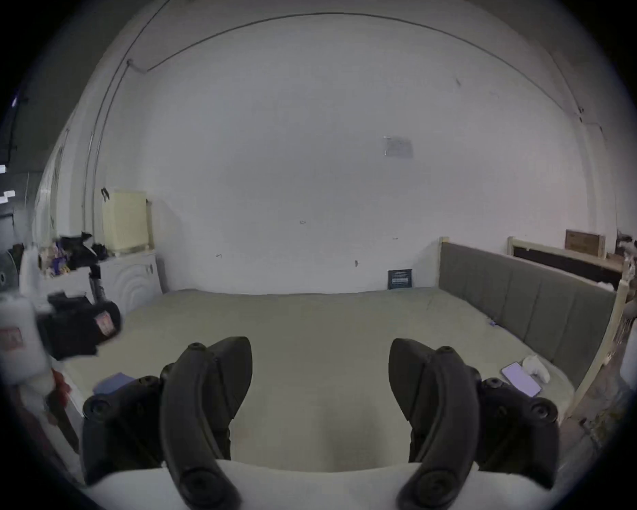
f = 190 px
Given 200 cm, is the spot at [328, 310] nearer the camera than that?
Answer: Yes
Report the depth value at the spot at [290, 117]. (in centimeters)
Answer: 112.4 cm
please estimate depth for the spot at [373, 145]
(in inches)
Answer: 44.7 in
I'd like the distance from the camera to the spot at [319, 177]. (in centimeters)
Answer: 119.1 cm
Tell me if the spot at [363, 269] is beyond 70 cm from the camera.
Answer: Yes
